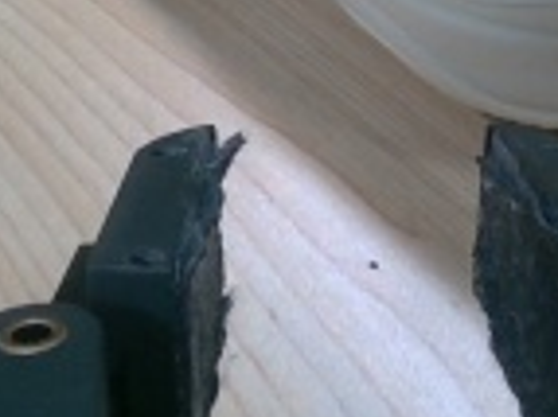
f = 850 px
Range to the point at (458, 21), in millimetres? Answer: 152
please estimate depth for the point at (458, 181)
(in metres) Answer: 0.185
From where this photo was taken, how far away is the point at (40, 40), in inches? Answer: 9.0
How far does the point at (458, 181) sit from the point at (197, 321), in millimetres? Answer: 114
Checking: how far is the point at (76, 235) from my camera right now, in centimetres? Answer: 19.4
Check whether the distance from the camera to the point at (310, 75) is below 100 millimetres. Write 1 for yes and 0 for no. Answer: 0
